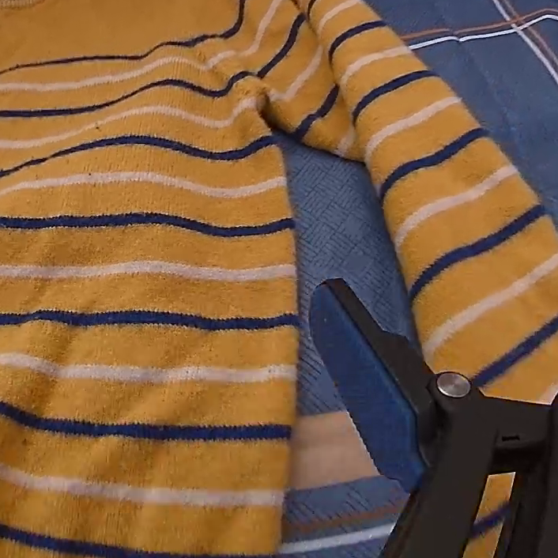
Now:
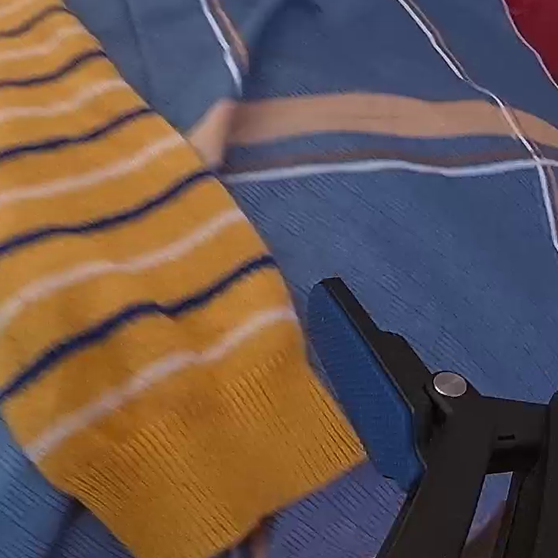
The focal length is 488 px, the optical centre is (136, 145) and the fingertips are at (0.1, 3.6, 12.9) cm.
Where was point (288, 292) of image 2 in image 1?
out of view
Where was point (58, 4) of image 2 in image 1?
[473, 121]
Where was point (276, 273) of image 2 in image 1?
out of view
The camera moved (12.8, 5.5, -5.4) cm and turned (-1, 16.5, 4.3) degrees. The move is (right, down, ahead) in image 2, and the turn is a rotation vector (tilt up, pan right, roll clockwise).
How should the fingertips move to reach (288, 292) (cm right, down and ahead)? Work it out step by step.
In image 1: out of view, so can't triangulate
Estimated depth ≈ 15.4 cm
Right of the camera ≈ 5.1 cm
Down from the camera ≈ 5.0 cm
From the fingertips = (right, down, depth) - fingertips = (5.1, 5.0, 15.4) - (0.1, 3.6, 12.9) = (5.0, 1.4, 2.5) cm
Between the fingers? no
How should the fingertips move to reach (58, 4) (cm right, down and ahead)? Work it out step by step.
In image 1: (473, 121)
Lens distortion: too large to triangulate
Estimated depth ≈ 25.4 cm
Right of the camera ≈ -4.2 cm
Down from the camera ≈ -7.7 cm
From the fingertips = (right, down, depth) - fingertips = (-4.2, -7.7, 25.4) - (0.1, 3.6, 12.9) = (-4.3, -11.3, 12.5) cm
Between the fingers? no
